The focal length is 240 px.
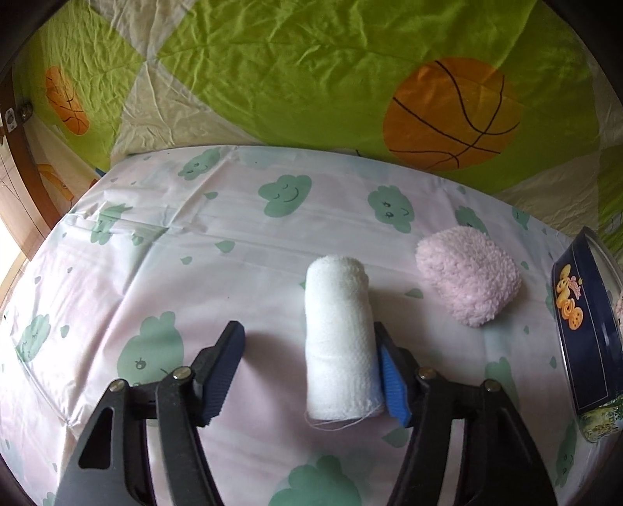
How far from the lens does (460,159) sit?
0.21m

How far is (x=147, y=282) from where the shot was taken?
0.456 ft

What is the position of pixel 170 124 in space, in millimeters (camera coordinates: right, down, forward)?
(-167, -176, 223)

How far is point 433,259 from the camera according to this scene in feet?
0.44

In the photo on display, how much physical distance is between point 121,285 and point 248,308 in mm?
102

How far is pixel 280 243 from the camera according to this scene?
0.549 ft

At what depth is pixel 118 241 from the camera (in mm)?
162

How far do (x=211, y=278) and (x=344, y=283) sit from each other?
8.5cm

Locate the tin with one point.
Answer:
[584, 350]

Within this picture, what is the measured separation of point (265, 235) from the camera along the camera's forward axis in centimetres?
17.1

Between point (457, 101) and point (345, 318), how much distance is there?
217 mm

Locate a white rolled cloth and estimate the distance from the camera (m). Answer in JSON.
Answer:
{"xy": [338, 343], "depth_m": 0.097}

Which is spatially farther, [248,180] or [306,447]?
[248,180]

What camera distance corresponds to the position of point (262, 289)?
14.3cm

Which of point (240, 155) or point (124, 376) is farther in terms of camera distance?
point (240, 155)

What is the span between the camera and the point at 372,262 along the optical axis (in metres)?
0.16

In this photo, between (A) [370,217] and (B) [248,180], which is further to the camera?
(B) [248,180]

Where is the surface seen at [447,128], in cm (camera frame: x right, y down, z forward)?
(14.2, -13.6, 17.6)

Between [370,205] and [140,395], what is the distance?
0.21 m
